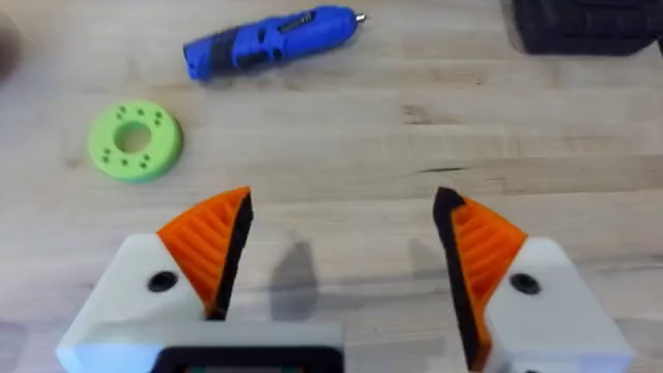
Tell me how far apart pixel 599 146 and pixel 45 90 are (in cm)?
65.7

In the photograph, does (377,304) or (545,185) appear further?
(545,185)

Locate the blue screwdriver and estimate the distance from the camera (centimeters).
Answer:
(268, 41), 42.4 centimeters

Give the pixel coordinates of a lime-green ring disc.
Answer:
(136, 140)

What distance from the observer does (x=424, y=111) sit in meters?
0.463

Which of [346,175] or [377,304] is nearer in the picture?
[377,304]

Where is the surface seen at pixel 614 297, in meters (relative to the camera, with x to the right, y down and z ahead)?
(0.304, 0.128, 0.413)

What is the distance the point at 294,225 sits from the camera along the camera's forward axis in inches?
15.95

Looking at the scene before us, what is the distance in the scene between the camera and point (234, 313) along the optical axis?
374 mm

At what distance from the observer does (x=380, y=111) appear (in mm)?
457

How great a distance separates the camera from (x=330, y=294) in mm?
387

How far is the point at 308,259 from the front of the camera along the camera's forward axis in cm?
39.6

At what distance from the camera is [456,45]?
497mm

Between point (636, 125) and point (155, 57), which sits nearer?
point (155, 57)

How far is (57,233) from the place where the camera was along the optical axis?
1.244 feet

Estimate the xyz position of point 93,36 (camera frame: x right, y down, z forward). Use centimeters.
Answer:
(-28.5, -17.0, 44.5)

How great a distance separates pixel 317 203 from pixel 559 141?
311 mm

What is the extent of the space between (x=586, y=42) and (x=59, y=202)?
0.641 m

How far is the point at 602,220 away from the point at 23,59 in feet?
2.261
